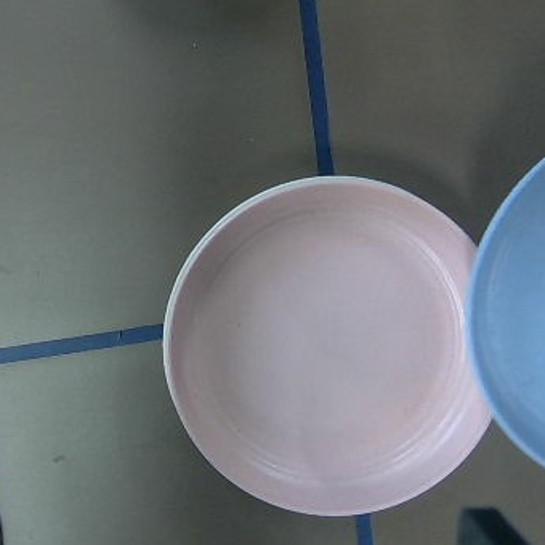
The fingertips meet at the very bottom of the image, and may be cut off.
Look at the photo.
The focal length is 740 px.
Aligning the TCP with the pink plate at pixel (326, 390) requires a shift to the right.
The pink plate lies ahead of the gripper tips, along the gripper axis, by 308 mm.
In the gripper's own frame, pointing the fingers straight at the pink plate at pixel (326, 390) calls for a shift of 88 mm right and 58 mm down.
